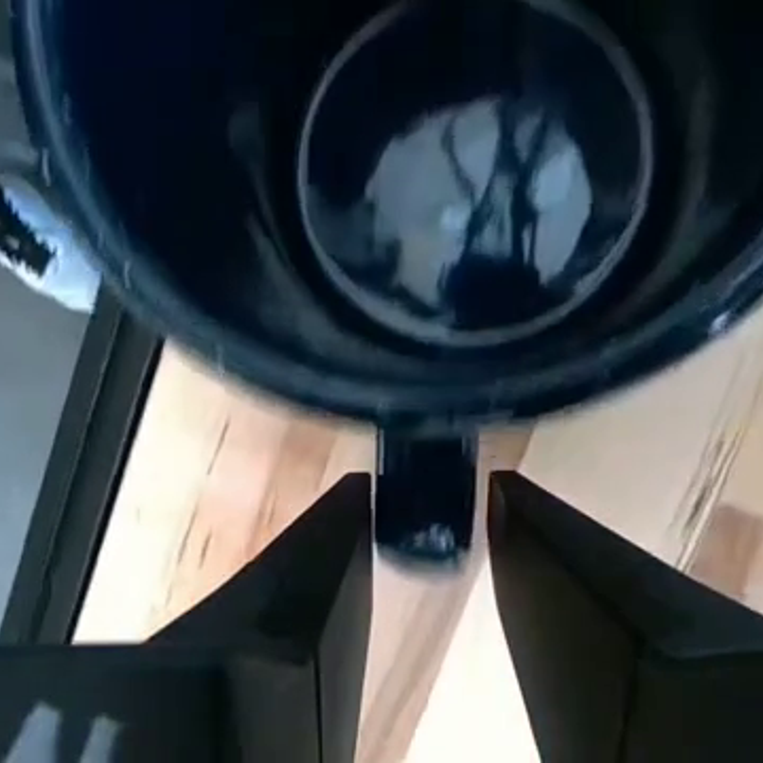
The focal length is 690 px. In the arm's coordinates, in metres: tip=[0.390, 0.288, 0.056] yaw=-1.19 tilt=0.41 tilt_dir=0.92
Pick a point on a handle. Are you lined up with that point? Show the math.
Handle: at (429, 465)
Going straight down, the gripper lands at: (438, 501)
Offset right in the image ≈ -0.001 m
Offset up in the image ≈ 0.007 m
Image right, in the arm's axes = (cos(yaw), sin(yaw)) = (cos(-1.19), sin(-1.19)) = (0.372, -0.928)
Image up, in the arm's axes = (-sin(yaw), cos(yaw)) = (0.928, 0.372)
Move = offset right · image right + offset up · image up = -0.001 · (0.372, -0.928) + 0.007 · (0.928, 0.372) = (0.006, 0.004) m
Target = tip + move = (0.390, 0.288) + (0.006, 0.004) = (0.396, 0.292) m
Length of the move = √(0.006² + 0.004²) = 0.007 m
Lined up (within 0.02 m)? 0.007 < 0.02, so yes
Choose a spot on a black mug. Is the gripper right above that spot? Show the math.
Black mug: at (441, 204)
Going straight down, the gripper lands at: (438, 501)
Offset right in the image ≈ -0.004 m
Offset up in the image ≈ 0.057 m
Image right, in the arm's axes = (cos(yaw), sin(yaw)) = (cos(-1.19), sin(-1.19)) = (0.372, -0.928)
Image up, in the arm's axes = (-sin(yaw), cos(yaw)) = (0.928, 0.372)
Move = offset right · image right + offset up · image up = -0.004 · (0.372, -0.928) + 0.057 · (0.928, 0.372) = (0.051, 0.025) m
Target = tip + move = (0.390, 0.288) + (0.051, 0.025) = (0.441, 0.313) m
Length of the move = √(0.051² + 0.025²) = 0.057 m
Lined up (within 0.02 m)? 0.057 ≥ 0.02, so no
